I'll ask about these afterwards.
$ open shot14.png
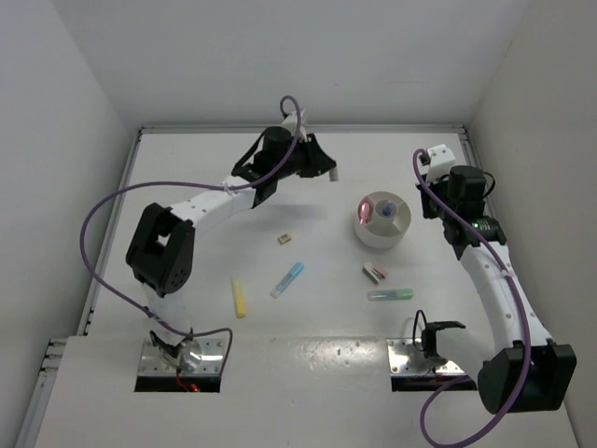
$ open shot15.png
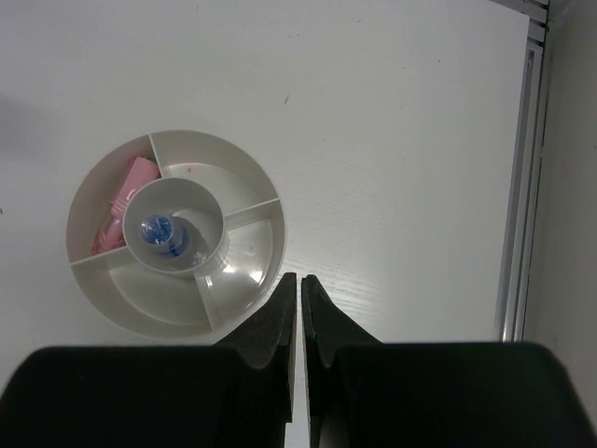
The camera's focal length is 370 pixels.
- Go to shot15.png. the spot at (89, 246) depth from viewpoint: 26.7 centimetres.
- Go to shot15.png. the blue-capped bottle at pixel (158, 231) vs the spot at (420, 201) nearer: The blue-capped bottle at pixel (158, 231).
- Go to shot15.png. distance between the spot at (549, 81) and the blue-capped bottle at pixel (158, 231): 52.7 centimetres.
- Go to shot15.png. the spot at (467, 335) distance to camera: 38.2 centimetres.
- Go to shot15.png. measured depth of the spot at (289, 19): 39.8 centimetres.
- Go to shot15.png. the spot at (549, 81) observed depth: 47.6 centimetres.
